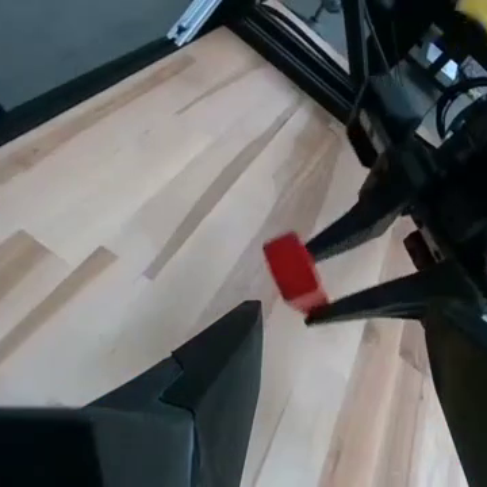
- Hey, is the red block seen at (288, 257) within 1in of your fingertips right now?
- No.
